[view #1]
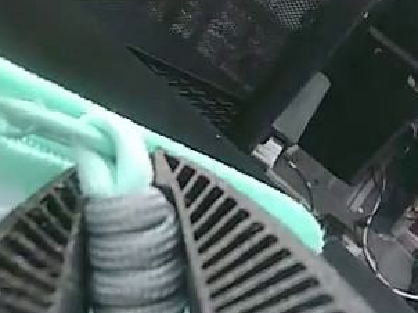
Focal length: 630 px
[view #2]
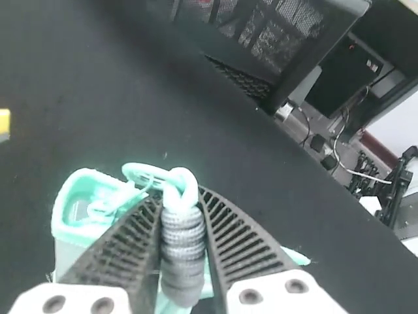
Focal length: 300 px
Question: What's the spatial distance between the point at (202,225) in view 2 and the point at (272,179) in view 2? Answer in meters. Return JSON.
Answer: {"value_m": 0.33}

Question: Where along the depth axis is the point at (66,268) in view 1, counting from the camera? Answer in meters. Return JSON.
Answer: {"value_m": 0.10}

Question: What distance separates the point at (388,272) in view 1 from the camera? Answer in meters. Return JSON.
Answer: {"value_m": 1.63}

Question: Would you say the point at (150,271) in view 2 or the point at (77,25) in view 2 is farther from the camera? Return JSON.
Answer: {"value": "point at (77,25) in view 2"}

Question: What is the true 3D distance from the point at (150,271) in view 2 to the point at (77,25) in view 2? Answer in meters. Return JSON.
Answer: {"value_m": 0.46}

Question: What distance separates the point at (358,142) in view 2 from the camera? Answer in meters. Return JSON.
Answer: {"value_m": 1.63}

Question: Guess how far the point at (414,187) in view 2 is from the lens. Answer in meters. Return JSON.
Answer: {"value_m": 1.34}

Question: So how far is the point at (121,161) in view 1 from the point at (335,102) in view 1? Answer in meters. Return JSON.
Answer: {"value_m": 1.67}

